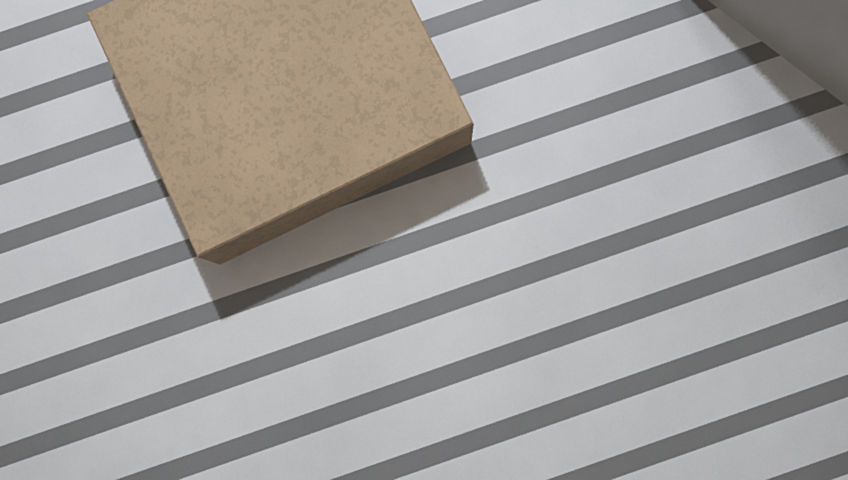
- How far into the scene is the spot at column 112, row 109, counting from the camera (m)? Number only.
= 0.405
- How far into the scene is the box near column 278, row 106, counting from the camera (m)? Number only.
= 0.364
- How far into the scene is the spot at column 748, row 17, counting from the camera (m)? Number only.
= 0.392
